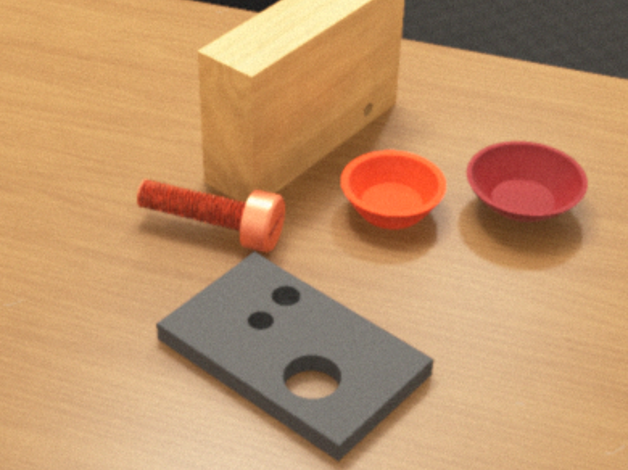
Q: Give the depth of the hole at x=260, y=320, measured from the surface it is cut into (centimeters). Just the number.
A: 1.1
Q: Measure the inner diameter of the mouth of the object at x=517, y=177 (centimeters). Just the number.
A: 7.4
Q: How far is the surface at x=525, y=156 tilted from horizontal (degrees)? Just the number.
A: 51
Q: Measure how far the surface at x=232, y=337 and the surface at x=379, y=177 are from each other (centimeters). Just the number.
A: 18.5
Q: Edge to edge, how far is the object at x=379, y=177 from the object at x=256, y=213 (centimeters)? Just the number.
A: 4.2
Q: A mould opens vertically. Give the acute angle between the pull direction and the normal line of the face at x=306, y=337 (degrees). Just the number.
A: 0
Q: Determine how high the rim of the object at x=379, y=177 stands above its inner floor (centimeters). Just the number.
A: 1.7
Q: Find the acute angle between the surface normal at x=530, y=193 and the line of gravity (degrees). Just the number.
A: 0
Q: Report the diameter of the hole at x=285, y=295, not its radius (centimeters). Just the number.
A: 1.8
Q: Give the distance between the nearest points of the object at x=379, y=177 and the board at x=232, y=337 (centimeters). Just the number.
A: 7.2
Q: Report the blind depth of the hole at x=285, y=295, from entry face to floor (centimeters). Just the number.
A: 1.1
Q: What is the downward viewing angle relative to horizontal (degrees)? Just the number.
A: 41
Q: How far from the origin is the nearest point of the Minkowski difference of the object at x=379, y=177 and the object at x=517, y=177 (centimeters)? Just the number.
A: 1.4
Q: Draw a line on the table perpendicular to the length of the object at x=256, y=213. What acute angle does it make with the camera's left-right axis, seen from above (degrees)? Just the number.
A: 72
